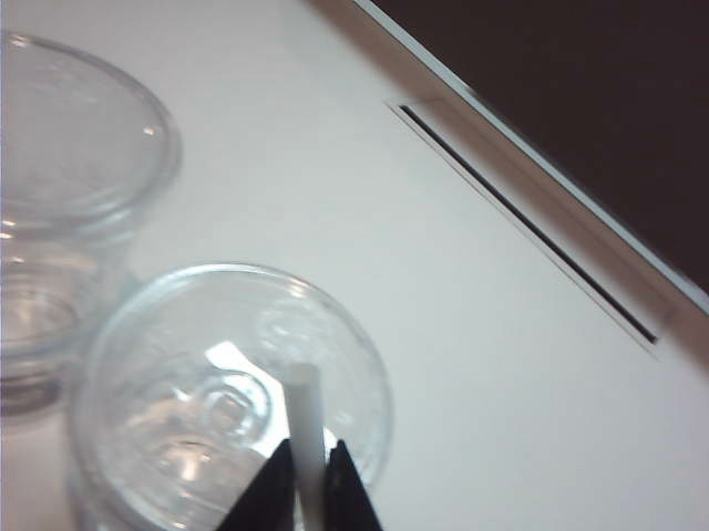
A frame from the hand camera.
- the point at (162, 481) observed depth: 126 millimeters
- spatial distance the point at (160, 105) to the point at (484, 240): 310 millimeters
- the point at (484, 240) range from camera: 484 millimeters
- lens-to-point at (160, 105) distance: 409 millimeters
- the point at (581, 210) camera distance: 613 millimeters
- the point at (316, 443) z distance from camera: 93 millimeters
